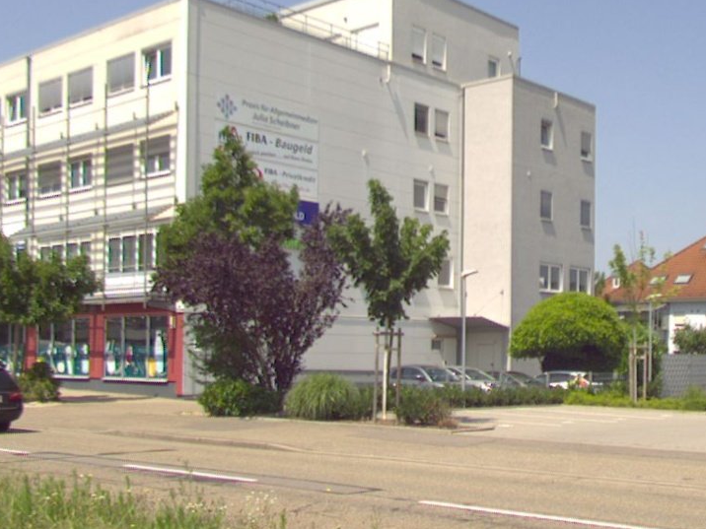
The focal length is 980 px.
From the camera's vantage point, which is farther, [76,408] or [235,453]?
[76,408]

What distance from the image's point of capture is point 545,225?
46.9 m

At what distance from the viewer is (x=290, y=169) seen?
3997cm

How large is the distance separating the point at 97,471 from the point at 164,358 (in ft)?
74.4

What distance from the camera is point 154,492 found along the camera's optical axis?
11621mm

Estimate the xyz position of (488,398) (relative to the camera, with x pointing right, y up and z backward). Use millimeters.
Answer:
(3988, -3810, -28313)

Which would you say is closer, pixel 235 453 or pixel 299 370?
pixel 235 453

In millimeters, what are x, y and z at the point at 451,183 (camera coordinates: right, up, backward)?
(4726, 3718, -46826)

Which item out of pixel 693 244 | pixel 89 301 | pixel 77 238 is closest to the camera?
pixel 89 301

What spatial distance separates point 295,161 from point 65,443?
2190cm

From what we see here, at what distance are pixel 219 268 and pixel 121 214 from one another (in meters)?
18.1

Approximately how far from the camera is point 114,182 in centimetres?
3982

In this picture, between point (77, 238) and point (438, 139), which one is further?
point (438, 139)

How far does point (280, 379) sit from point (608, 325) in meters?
15.2

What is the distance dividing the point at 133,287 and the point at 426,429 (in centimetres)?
2074

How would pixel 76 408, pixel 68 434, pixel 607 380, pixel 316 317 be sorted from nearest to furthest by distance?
pixel 68 434 → pixel 316 317 → pixel 76 408 → pixel 607 380

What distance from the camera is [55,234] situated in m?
40.1

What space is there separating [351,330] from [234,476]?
92.4ft

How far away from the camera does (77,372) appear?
135 feet

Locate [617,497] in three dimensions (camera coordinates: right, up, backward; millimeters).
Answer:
(3137, -2682, -11231)

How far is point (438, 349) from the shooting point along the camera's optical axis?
150 ft

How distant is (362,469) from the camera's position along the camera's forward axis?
14.6 metres

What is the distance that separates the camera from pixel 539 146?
47088 mm
